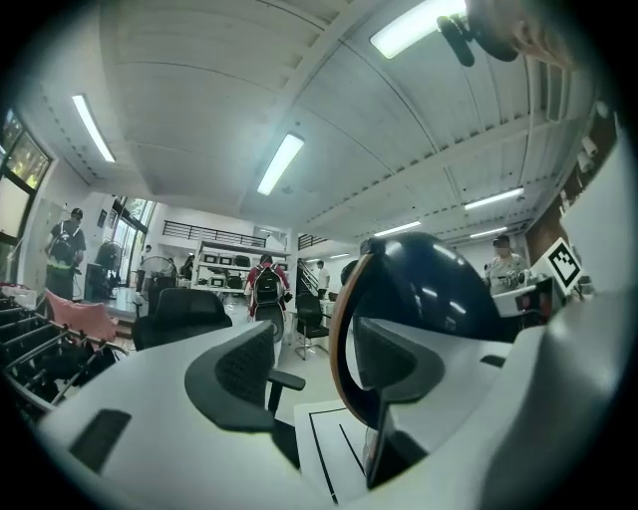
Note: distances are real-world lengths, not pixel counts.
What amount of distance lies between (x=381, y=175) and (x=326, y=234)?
2591mm

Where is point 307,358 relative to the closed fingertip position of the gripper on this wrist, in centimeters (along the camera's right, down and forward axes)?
(-16.6, 165.8, 195.7)

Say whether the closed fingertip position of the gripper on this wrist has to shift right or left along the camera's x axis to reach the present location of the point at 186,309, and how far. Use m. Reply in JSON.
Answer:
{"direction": "left", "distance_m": 0.611}

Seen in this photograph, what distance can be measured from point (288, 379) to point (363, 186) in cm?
279.5

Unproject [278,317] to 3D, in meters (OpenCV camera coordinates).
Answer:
(-0.452, 0.785, 1.629)

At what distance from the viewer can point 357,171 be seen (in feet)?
7.072

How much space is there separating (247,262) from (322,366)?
2.228 m

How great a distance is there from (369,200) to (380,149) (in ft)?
3.553

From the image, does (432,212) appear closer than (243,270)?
No

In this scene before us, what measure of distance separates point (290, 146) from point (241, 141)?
0.769 m

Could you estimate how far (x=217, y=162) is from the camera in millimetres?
1794

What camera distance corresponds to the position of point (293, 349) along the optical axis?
2352mm

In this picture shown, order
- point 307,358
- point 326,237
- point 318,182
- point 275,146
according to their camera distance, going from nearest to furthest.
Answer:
point 275,146, point 307,358, point 318,182, point 326,237

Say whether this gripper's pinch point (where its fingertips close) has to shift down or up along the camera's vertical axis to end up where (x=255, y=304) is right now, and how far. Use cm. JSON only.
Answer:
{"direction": "down", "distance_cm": 59.6}

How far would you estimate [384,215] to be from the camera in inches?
139.15

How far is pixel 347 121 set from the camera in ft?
4.379

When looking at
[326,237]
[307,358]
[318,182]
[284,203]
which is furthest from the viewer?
[326,237]

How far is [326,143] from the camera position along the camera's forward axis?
166.3cm

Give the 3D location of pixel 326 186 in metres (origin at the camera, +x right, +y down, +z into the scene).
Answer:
(0.160, -1.133, 2.569)

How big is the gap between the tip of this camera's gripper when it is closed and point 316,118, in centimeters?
190.2

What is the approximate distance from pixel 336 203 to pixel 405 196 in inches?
56.59

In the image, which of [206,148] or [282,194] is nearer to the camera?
[206,148]

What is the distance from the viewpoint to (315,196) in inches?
113.32

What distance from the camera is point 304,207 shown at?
10.915 ft

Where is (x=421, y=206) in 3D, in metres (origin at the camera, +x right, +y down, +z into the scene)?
(2.371, -0.992, 2.976)

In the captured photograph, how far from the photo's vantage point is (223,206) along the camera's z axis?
9.522 feet

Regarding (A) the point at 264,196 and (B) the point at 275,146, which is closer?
(B) the point at 275,146
